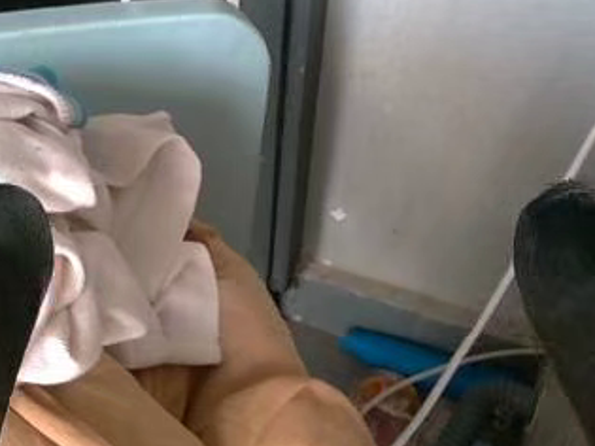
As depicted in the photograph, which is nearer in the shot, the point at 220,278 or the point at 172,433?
the point at 172,433

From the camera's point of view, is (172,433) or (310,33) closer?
(172,433)

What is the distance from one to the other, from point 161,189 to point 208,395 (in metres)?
0.08

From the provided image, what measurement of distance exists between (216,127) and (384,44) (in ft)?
1.36

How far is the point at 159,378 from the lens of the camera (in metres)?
0.27

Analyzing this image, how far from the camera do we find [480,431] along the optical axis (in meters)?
0.92

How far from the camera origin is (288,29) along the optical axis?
77.1 cm

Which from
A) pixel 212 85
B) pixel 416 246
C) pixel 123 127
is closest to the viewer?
pixel 123 127

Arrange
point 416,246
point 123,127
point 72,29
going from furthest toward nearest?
1. point 416,246
2. point 72,29
3. point 123,127

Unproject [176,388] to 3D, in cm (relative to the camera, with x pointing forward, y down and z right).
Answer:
(28.0, 6.0, -4.4)

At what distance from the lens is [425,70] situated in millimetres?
802

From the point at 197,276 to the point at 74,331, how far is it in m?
0.09

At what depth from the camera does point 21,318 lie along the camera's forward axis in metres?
0.10

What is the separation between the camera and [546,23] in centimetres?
73.6

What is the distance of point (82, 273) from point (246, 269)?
0.12 meters

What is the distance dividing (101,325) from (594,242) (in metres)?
0.16

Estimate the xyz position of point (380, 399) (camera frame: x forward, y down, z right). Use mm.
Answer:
(948, 212, 99)

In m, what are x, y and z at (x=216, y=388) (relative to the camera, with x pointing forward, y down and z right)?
(0.279, 0.059, -0.030)

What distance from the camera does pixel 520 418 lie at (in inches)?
35.84

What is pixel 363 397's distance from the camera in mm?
965

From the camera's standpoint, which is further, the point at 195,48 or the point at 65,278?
the point at 195,48

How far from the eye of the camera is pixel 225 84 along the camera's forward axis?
0.42m

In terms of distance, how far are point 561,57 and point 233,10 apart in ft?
1.49
